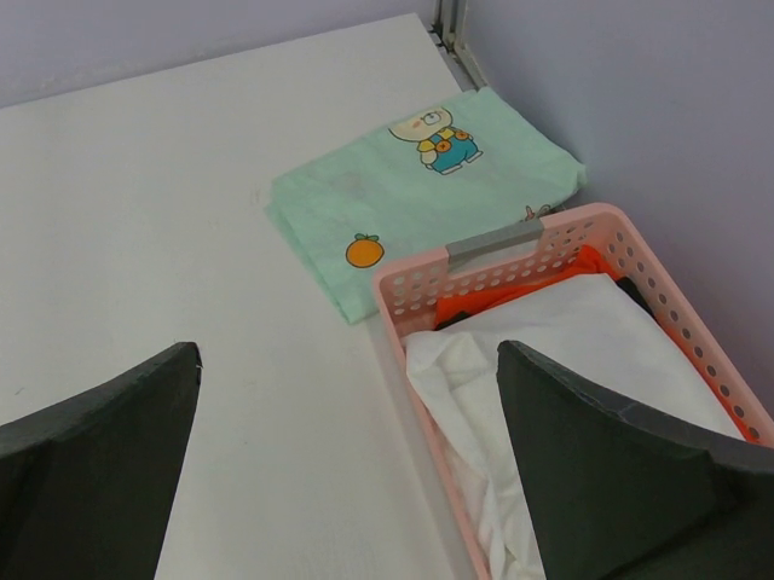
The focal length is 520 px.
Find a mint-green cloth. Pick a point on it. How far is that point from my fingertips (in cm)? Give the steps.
Where the fingertips would meet: at (346, 350), depth ≈ 15.0 cm
Mint-green cloth: at (422, 193), depth ≈ 52.1 cm
Ahead = object depth - fingertip depth = 52.1 - 15.0 = 37.1 cm
Right of the fingertips ≈ 7.2 cm
Down from the fingertips ≈ -11.4 cm
Total distance = sqrt(ahead^2 + right^2 + down^2) = sqrt(37.1^2 + 7.2^2 + (-11.4)^2) = 39.5 cm
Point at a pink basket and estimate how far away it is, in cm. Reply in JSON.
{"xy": [688, 317], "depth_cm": 37.6}
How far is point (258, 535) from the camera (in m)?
0.39
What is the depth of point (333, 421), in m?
0.42
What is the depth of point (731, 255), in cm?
37.6
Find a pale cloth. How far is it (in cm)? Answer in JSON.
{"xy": [567, 324], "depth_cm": 38.6}
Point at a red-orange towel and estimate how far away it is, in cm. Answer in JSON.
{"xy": [489, 300], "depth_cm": 44.7}
